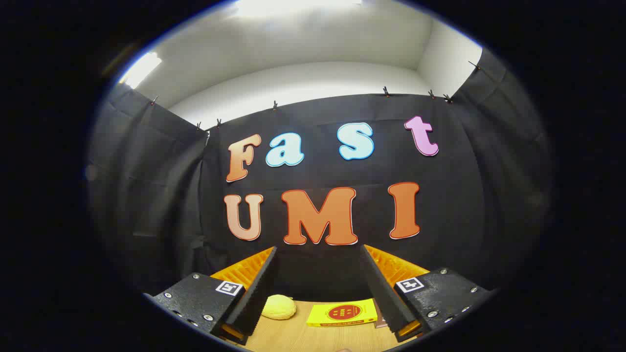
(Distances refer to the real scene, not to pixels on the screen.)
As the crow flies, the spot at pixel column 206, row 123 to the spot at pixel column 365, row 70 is 190 centimeters.
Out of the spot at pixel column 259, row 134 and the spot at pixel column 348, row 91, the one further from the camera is the spot at pixel column 348, row 91.
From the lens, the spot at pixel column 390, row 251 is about 61 centimeters away.
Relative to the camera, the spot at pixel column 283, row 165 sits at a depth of 84 centimeters.
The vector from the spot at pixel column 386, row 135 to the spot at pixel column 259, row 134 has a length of 76 centimeters.
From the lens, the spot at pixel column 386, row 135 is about 75 centimeters away.
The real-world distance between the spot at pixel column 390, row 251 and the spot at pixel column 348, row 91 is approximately 141 centimeters.
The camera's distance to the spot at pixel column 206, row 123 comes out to 142 centimeters.
